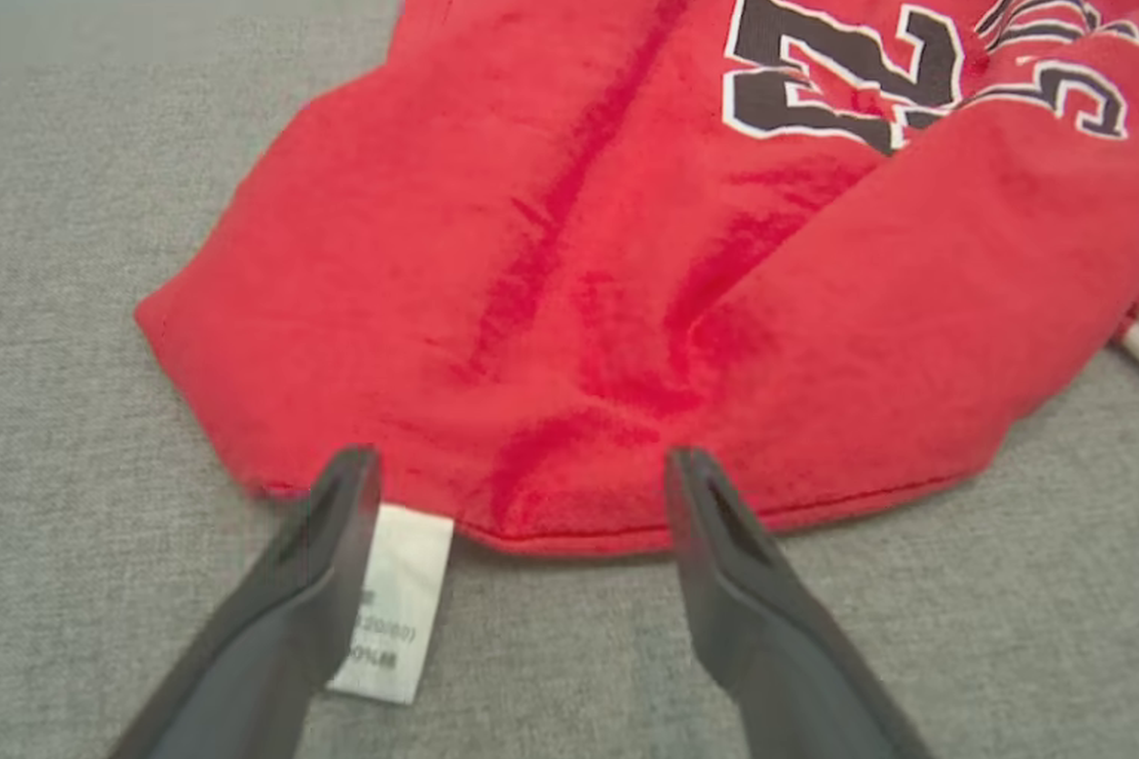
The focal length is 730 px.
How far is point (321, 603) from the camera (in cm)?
8.1
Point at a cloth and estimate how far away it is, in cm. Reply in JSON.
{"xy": [590, 291], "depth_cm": 16.9}
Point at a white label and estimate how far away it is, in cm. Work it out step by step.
Location: (391, 603)
Opposite edges: (369, 698), (424, 513)
Size in pixels = √((424 − 369)² + (698 − 513)²) = 193 px
Real size ≈ 3.2 cm
Distance = focal length × real size / size in pixels = 730 × 3.2 / 193 = 12.1 cm
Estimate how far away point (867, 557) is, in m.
0.137
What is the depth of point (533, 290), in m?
0.165
